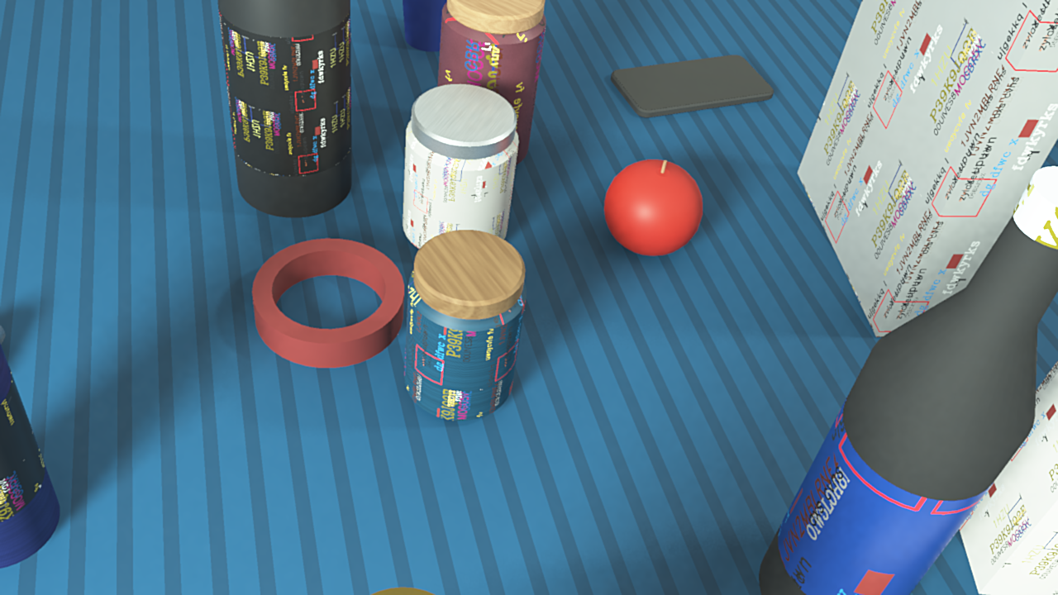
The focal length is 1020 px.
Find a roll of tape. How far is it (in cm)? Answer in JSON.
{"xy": [328, 341], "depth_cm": 65.9}
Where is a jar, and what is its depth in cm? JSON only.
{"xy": [459, 163], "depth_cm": 69.5}
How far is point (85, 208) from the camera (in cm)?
75.6
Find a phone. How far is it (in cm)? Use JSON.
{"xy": [690, 85], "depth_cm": 95.7}
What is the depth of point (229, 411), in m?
0.641
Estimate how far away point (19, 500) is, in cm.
52.7
